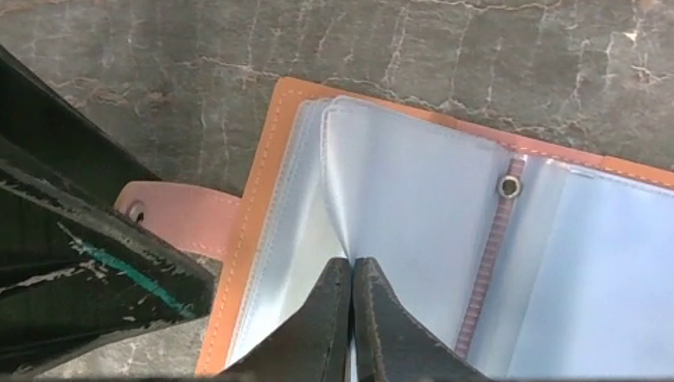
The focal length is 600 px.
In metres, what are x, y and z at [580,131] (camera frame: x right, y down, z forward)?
(0.070, -0.017, 0.170)

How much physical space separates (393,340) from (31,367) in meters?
0.092

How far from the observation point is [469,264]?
0.172m

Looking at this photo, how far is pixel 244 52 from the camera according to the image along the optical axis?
20.2 cm

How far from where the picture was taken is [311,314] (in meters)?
0.104

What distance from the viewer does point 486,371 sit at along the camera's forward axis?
0.170 meters

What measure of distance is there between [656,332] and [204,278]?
0.122m

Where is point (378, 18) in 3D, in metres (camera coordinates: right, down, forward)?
(0.013, -0.054, 0.190)

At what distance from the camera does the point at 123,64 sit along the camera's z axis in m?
0.215

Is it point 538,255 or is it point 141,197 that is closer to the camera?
point 538,255

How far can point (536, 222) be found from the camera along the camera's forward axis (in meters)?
0.169

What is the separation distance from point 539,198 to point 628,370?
0.052 metres

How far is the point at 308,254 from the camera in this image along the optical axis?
18.6 cm

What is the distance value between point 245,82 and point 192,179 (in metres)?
0.037

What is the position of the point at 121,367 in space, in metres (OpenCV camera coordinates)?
(-0.073, 0.060, 0.206)

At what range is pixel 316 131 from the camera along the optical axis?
18.8 centimetres

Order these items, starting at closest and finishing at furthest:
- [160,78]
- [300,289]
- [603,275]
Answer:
[603,275], [300,289], [160,78]

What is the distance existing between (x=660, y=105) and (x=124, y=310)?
0.500 ft

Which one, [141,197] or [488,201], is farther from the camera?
[141,197]

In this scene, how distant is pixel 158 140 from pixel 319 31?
6.7 cm

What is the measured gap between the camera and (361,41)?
0.191 meters

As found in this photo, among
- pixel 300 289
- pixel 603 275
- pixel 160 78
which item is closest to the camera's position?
pixel 603 275

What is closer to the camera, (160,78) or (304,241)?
(304,241)
